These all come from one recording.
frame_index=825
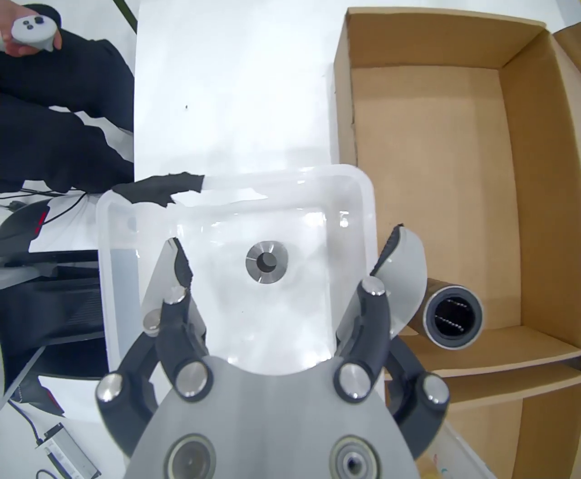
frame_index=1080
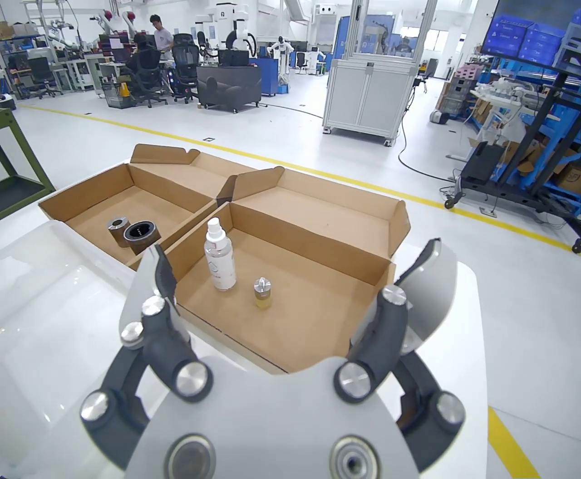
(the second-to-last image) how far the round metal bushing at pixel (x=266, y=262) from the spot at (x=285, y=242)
About 5.5 centimeters.

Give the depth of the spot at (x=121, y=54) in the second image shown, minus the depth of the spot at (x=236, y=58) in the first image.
368.1 centimeters.

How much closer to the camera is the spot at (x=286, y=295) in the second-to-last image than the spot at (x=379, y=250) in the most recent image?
11.8 centimeters.

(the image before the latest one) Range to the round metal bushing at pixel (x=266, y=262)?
About 19.3 centimeters.

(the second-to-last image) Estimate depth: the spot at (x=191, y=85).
About 25.6 centimeters.

